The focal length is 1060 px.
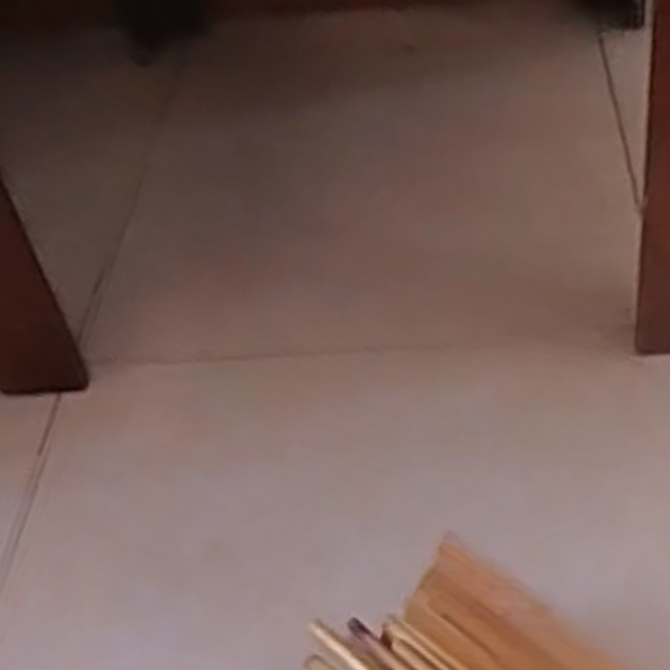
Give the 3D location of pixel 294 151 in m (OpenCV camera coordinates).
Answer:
(-0.038, -0.181, 1.063)

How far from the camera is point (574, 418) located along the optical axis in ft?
2.62

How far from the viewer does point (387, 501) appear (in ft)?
2.51

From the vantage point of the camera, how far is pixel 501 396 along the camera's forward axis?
827mm

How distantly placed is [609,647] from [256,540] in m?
0.25

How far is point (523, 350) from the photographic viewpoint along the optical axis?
858mm

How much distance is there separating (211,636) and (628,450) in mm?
319

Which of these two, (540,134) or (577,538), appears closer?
(577,538)

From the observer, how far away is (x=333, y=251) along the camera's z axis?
955 millimetres

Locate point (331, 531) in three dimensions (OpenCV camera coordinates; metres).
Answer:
(0.000, 0.137, 0.752)

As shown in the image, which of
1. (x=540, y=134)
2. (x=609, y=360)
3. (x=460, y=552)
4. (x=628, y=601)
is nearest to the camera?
(x=460, y=552)

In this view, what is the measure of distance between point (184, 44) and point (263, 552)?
698 mm

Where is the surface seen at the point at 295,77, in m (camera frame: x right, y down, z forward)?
(-0.040, -0.284, 1.181)

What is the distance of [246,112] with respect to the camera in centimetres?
112.2

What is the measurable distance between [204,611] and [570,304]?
1.264 feet

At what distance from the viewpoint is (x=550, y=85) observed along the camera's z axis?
110.8 cm

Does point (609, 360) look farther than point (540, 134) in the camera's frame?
No

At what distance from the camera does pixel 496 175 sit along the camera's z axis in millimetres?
1007

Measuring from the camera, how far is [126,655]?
2.292 ft

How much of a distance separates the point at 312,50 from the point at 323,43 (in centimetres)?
1.8

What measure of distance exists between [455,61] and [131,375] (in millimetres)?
539

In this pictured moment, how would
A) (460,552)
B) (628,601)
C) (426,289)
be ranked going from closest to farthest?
1. (460,552)
2. (628,601)
3. (426,289)

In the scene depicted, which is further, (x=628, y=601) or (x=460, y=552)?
(x=628, y=601)
